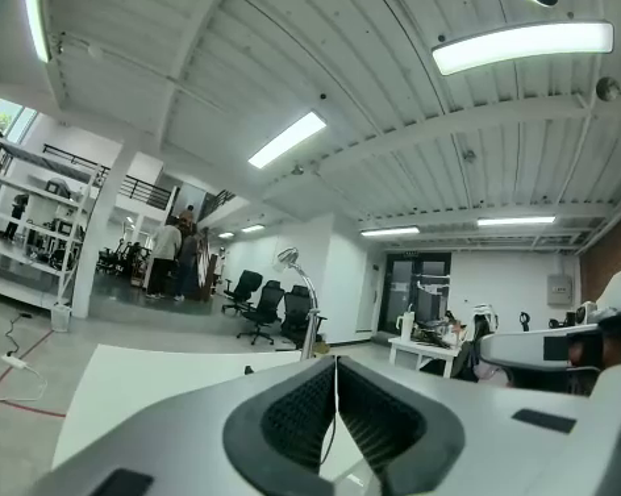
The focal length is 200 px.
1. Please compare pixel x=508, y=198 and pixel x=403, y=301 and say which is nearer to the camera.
pixel x=508, y=198
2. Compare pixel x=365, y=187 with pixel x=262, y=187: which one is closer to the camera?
pixel x=365, y=187
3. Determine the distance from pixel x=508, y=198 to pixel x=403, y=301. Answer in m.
3.44 metres
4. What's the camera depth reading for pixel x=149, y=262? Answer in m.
4.07 metres
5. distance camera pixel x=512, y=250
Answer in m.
3.22 metres
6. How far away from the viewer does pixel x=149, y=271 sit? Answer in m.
4.01 metres
